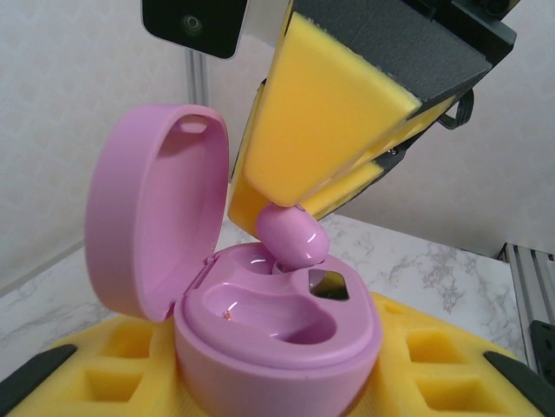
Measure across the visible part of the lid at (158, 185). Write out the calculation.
Physical size ≈ 3.5 cm
Opposite edges: (135, 315), (174, 105)
Size in the image = √((174 - 135)² + (315 - 105)²) = 214 px
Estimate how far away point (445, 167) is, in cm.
65.9
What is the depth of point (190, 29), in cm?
14.9
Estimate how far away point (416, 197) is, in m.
0.712
